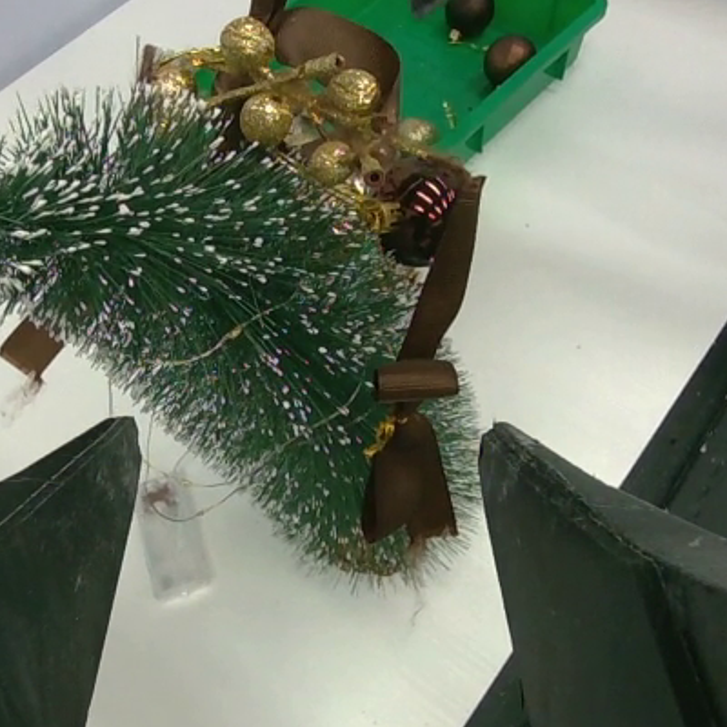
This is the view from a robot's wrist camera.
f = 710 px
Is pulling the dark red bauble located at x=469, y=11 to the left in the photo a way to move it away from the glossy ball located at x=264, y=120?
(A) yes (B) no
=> (B) no
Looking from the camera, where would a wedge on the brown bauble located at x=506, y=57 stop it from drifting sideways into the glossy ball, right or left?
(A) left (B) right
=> (A) left
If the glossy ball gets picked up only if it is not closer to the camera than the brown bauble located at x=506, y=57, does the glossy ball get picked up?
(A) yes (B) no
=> (B) no
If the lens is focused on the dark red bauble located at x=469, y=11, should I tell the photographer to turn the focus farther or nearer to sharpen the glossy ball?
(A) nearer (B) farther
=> (A) nearer
